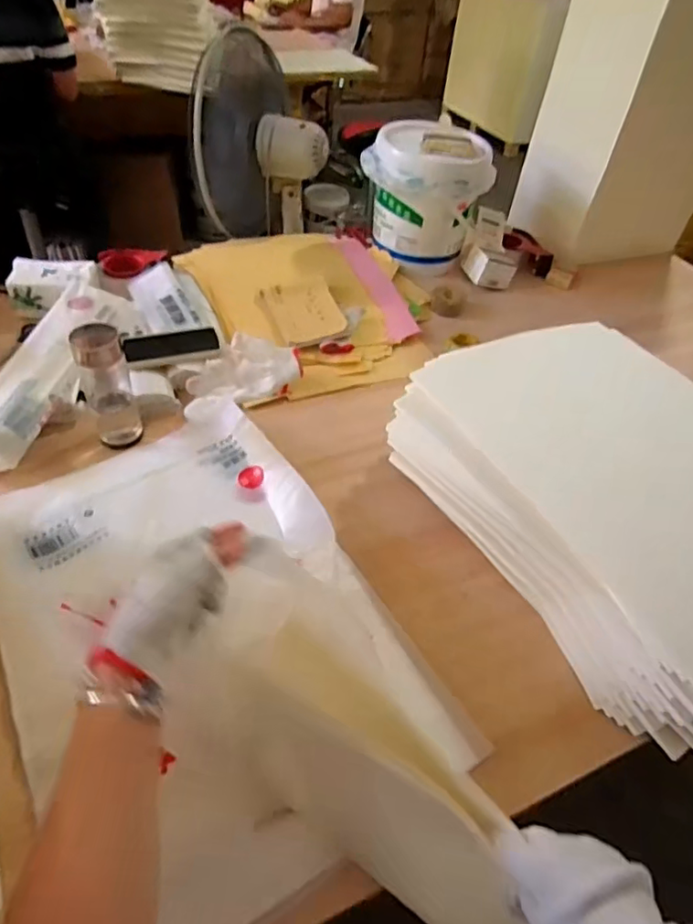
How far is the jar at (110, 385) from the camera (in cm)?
84.4
